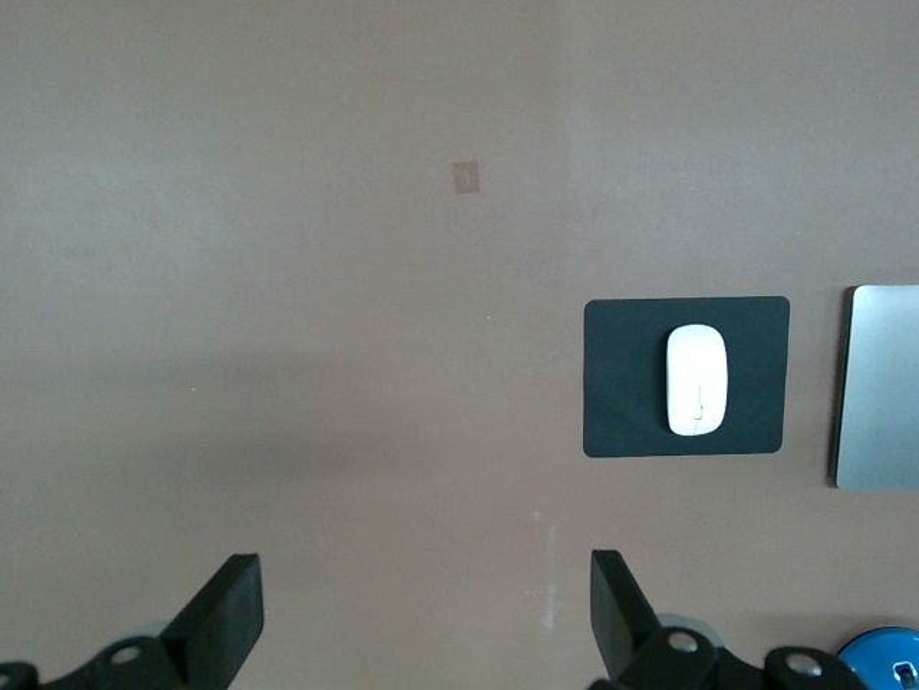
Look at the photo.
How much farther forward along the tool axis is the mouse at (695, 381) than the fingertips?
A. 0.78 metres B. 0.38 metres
B
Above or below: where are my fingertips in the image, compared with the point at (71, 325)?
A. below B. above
A
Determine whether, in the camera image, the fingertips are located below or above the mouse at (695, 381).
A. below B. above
A
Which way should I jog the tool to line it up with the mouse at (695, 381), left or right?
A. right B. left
A
